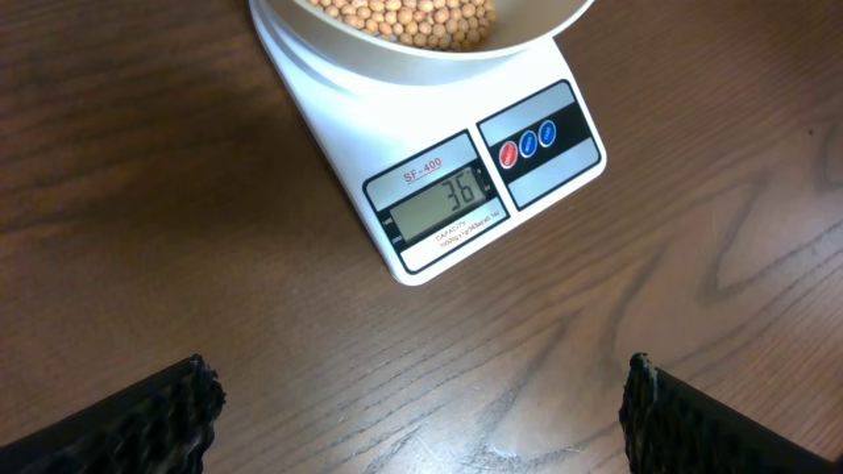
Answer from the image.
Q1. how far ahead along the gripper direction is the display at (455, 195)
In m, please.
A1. Around 0.147 metres forward.

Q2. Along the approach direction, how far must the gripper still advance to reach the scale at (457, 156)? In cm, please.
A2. 15.7 centimetres along the approach axis.

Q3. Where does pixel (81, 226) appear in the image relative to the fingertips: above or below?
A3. In the image, pixel (81, 226) is above the fingertips.

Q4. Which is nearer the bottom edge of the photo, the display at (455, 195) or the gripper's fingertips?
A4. The gripper's fingertips are closer to the bottom edge than the display at (455, 195).

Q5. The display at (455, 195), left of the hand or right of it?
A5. The display at (455, 195)? right.

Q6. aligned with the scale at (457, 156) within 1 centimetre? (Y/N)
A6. N.

